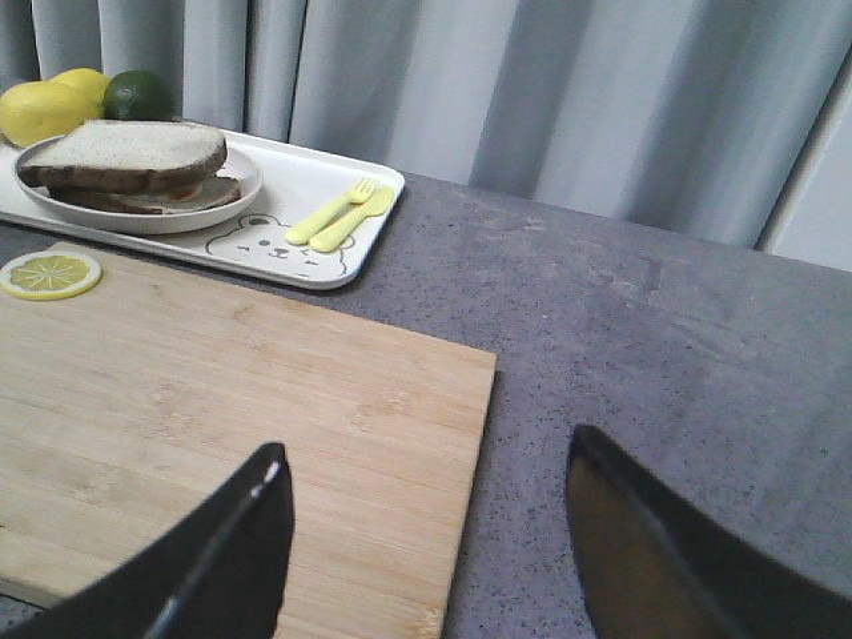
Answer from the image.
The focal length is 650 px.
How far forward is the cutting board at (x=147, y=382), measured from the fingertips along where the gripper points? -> ~22.9 centimetres
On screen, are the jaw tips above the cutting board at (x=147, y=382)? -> No
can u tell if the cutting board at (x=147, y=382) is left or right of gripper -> Left
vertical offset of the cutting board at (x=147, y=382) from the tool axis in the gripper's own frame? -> Down: 9.9 centimetres
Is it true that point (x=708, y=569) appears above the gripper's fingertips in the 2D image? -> No
